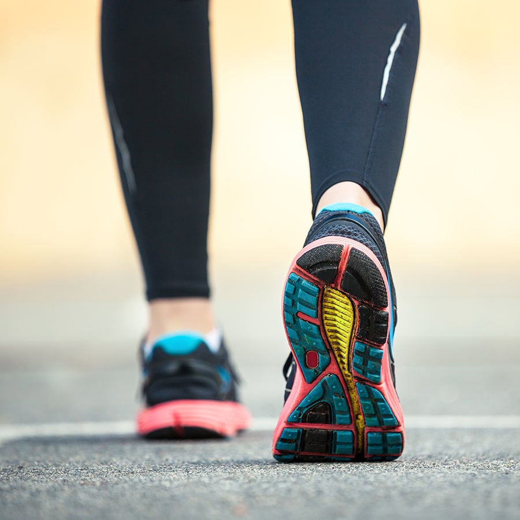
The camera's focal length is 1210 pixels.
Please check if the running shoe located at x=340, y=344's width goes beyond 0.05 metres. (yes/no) yes
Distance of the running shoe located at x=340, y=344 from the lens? 0.961 metres
